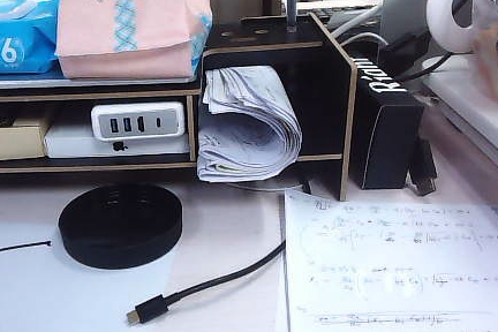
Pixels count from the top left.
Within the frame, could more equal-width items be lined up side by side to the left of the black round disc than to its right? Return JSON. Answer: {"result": "no"}
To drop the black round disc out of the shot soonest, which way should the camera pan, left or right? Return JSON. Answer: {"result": "right"}
